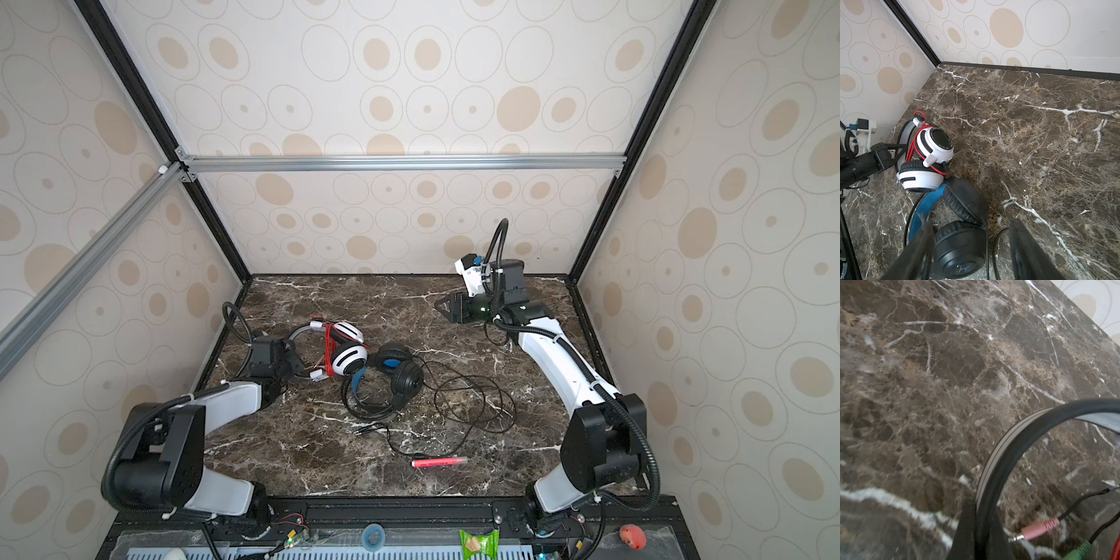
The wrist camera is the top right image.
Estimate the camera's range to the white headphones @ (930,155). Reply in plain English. I'd say 34.1 cm.
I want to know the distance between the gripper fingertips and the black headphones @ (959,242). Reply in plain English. Around 18.7 cm to the black headphones @ (959,242).
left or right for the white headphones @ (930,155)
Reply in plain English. The white headphones @ (930,155)? left.
